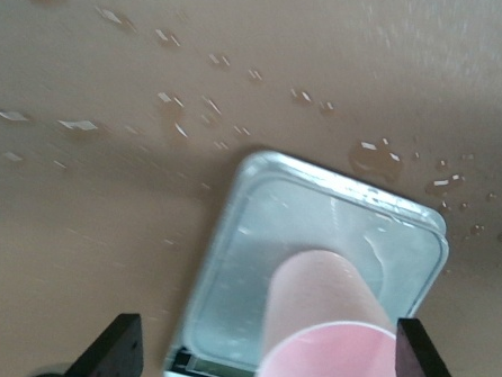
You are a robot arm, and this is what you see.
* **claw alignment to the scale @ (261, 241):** 12 mm left, 14 mm up
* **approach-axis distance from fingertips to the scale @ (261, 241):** 105 mm
